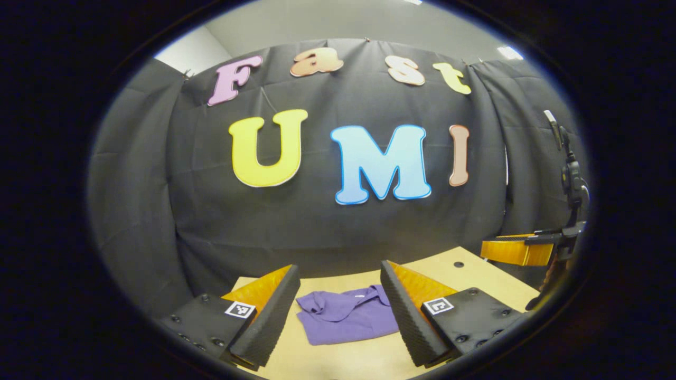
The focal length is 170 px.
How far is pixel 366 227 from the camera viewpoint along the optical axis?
0.572 m

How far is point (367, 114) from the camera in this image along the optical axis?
51.7 centimetres

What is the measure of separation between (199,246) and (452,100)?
1.360 metres

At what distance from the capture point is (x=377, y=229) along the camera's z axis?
1.902ft

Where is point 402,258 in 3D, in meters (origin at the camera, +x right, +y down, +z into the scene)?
(0.264, 0.298, 0.610)

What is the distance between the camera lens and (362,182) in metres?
0.543

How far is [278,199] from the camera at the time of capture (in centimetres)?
53.2

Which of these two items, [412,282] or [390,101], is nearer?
[412,282]

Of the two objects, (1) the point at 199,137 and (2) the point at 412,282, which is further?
(1) the point at 199,137

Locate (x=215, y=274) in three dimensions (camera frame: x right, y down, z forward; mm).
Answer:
(-583, 430, 555)

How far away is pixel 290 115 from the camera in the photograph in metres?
0.493

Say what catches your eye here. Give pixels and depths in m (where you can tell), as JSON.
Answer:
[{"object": "pale wooden bench", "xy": [470, 275]}, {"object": "black cloth wall", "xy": [327, 221], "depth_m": 0.554}, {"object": "purple garment", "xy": [346, 316], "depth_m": 0.344}]

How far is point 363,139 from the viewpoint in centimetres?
52.4

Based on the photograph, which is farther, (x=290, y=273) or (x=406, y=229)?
(x=406, y=229)

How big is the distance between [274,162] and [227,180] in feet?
0.652

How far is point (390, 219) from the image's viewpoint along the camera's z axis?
0.581 m

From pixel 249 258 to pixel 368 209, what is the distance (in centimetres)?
51.0

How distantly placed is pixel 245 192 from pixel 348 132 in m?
0.417
